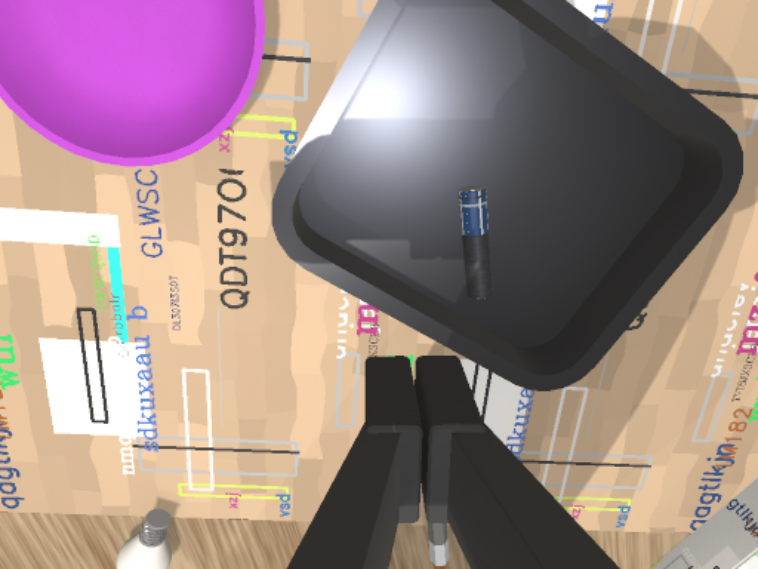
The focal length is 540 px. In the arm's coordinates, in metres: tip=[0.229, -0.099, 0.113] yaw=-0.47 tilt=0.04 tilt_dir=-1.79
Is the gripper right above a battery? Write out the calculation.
Battery: at (475, 240)
Spot straight below the gripper: (387, 250)
Error right in the picture ≈ 0.033 m
Error up in the picture ≈ 0.007 m
Picture right, in the arm's axes = (cos(yaw), sin(yaw)) = (cos(-0.47), sin(-0.47)) = (0.892, -0.453)
Picture up, in the arm's axes = (-sin(yaw), cos(yaw)) = (0.453, 0.892)
Move = error right × picture right + error up × picture up = 0.033 × (0.892, -0.453) + 0.007 × (0.453, 0.892) = (0.033, -0.009) m
Goal = tip + move = (0.229, -0.099) + (0.033, -0.009) = (0.262, -0.108) m
Distance to move = √(0.033² + (-0.009)²) = 0.034 m
Lined up (within 0.02 m)? 0.034 ≥ 0.02, so no
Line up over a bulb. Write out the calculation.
Bulb: at (148, 544)
Spot straight below the gripper: (387, 250)
Error right in the picture ≈ -0.110 m
Error up in the picture ≈ -0.138 m
Picture right, in the arm's axes = (cos(yaw), sin(yaw)) = (cos(-0.47), sin(-0.47)) = (0.892, -0.453)
Picture up, in the arm's axes = (-sin(yaw), cos(yaw)) = (0.453, 0.892)
Move = error right × picture right + error up × picture up = -0.110 × (0.892, -0.453) + (-0.138) × (0.453, 0.892) = (-0.161, -0.073) m
Goal = tip + move = (0.229, -0.099) + (-0.161, -0.073) = (0.068, -0.172) m
Distance to move = √((-0.161)² + (-0.073)²) = 0.177 m
Already lined up (within 0.02 m)? 0.177 ≥ 0.02, so no
